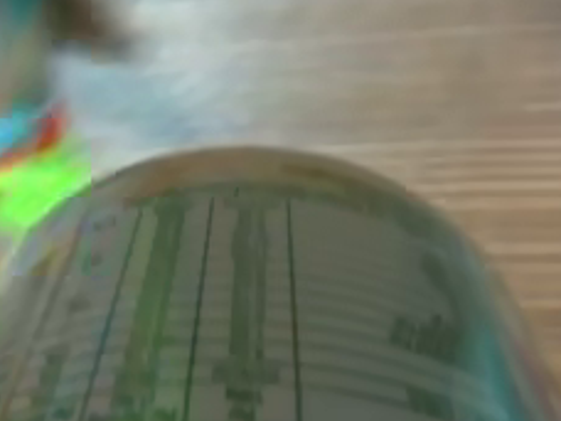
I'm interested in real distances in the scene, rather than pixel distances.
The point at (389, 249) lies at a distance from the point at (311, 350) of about 1.9 centimeters.
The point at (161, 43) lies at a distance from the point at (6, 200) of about 5.4 centimeters.
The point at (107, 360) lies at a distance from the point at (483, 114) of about 15.0 centimeters.
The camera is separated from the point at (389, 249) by 8.2 centimeters.
